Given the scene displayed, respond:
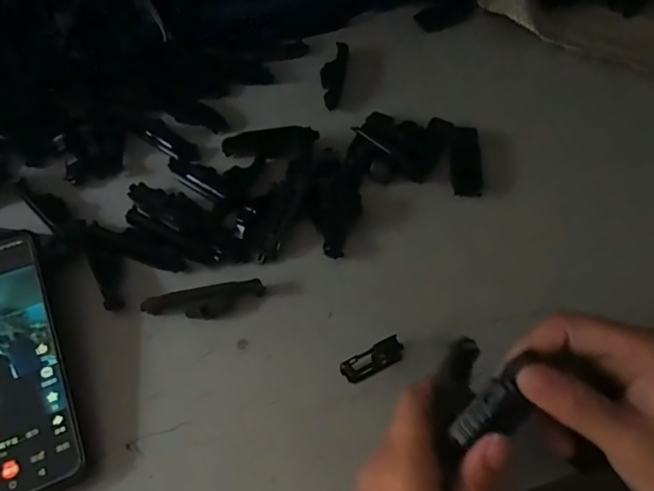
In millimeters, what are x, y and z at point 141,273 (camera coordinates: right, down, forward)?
(-132, 20, 345)

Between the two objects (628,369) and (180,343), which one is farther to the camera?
(180,343)

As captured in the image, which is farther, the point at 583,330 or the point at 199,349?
the point at 199,349

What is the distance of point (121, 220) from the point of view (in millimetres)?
365

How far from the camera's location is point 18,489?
0.268 meters

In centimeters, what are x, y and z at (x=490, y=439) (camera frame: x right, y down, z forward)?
(7.3, 8.7, 21.9)

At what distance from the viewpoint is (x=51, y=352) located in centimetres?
30.3

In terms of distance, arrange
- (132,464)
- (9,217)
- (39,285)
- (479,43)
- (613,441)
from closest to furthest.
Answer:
(613,441)
(132,464)
(39,285)
(9,217)
(479,43)

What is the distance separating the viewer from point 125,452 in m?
0.289

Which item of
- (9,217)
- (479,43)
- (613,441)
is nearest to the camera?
(613,441)

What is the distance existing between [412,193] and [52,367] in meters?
0.271

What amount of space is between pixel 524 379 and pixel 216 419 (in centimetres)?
18.3

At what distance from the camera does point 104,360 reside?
31.0 centimetres

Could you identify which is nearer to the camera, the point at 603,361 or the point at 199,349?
the point at 603,361

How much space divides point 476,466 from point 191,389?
179 millimetres

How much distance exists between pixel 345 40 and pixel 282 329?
0.984ft

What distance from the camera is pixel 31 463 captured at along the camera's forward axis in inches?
10.80

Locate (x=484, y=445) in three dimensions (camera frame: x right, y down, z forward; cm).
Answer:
(7.0, 8.9, 21.8)

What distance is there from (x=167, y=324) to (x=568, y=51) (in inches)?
16.51

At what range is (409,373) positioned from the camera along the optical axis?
309mm

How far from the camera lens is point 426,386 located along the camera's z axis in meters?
0.249

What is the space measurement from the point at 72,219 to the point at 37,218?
37 millimetres

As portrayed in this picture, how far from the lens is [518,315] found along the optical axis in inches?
11.95
